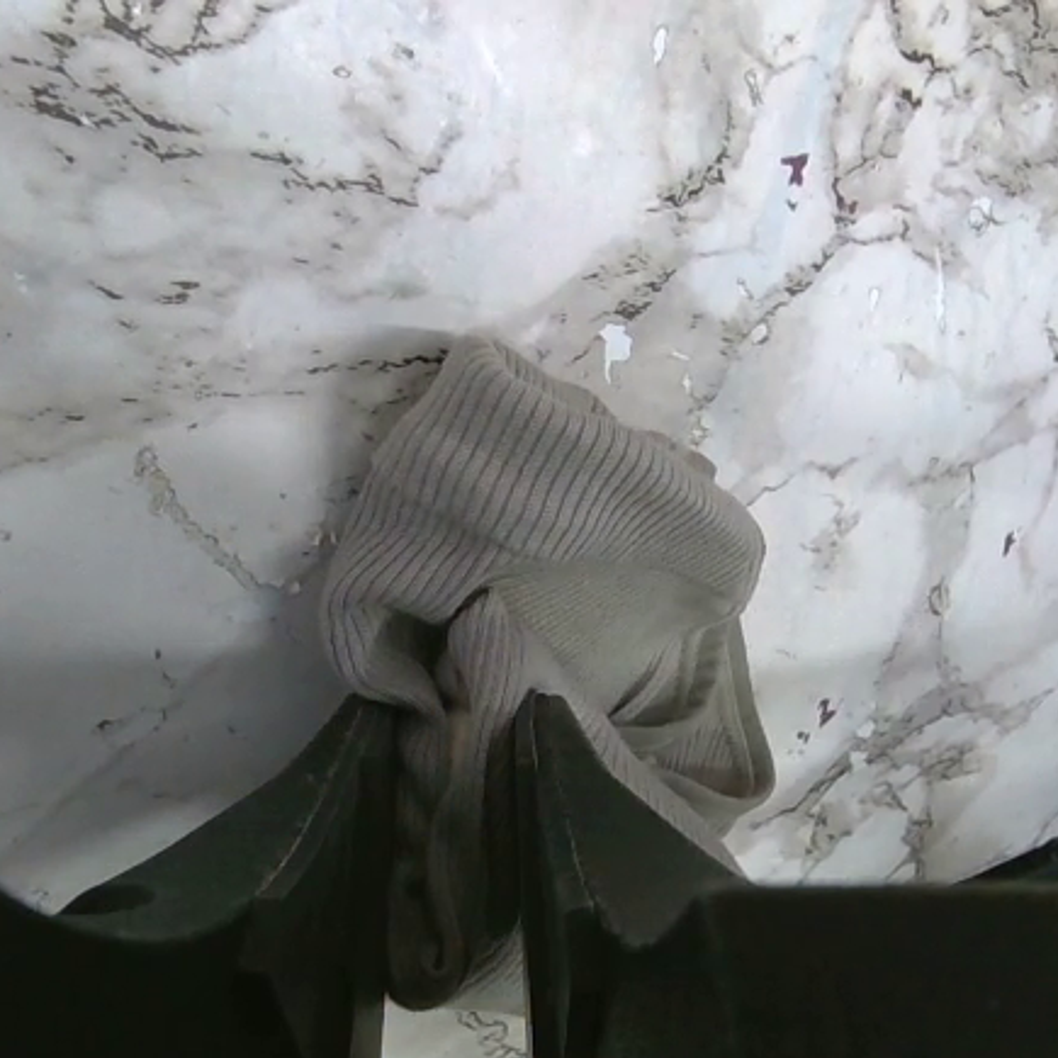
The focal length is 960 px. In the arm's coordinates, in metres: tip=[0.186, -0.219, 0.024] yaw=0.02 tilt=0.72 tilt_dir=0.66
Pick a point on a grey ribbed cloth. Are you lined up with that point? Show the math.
Grey ribbed cloth: at (533, 546)
Going straight down, the gripper lands at: (458, 716)
Gap right in the image ~ 0.012 m
Gap up in the image ~ 0.028 m
Image right, in the arm's axes = (cos(yaw), sin(yaw)) = (cos(0.02), sin(0.02)) = (1.000, 0.020)
Image up, in the arm's axes = (-sin(yaw), cos(yaw)) = (-0.020, 1.000)
Move = gap right * image right + gap up * image up = 0.012 * (1.000, 0.020) + 0.028 * (-0.020, 1.000) = (0.011, 0.028) m
Goal = tip + move = (0.186, -0.219) + (0.011, 0.028) = (0.197, -0.191) m
Length of the move = sqrt(0.011**2 + 0.028**2) = 0.030 m
Lined up (within 0.02 m)? 0.030 >= 0.02, so no
